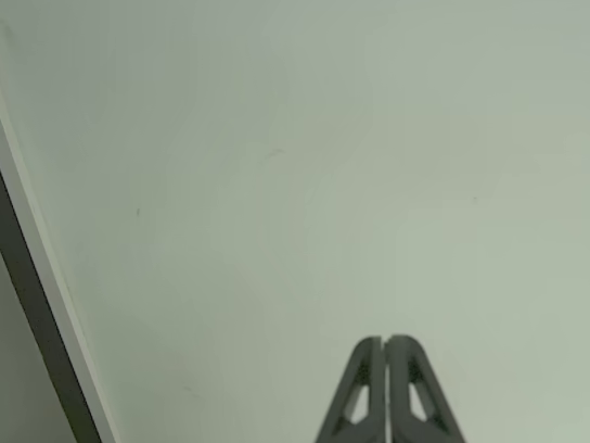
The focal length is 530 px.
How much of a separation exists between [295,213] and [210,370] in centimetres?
29.0

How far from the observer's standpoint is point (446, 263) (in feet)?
2.181

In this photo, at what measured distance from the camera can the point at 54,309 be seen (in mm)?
774

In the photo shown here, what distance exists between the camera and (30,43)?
65.0cm

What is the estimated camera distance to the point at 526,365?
70.2 cm

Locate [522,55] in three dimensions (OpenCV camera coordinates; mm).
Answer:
(241, -176, 564)

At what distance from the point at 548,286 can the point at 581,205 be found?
113mm

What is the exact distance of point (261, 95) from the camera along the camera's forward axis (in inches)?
24.67

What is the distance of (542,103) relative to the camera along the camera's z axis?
0.576 metres

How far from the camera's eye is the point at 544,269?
0.646 metres

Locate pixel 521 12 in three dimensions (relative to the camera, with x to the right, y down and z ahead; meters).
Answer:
(0.231, -0.213, 0.550)

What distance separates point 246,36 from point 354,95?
0.415ft

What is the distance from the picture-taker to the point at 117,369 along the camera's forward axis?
2.694 feet

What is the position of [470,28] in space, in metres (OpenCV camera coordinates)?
(0.182, -0.199, 0.563)

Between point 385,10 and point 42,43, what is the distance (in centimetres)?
37.2

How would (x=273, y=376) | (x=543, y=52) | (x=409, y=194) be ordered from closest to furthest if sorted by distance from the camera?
(x=543, y=52) → (x=409, y=194) → (x=273, y=376)

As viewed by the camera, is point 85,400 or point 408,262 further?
point 85,400

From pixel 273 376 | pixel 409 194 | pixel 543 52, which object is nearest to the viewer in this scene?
pixel 543 52

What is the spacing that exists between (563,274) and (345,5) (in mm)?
411

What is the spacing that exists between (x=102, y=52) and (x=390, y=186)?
34.7cm

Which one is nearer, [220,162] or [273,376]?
[220,162]

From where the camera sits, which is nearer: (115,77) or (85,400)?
(115,77)

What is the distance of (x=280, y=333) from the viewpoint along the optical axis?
2.448 feet
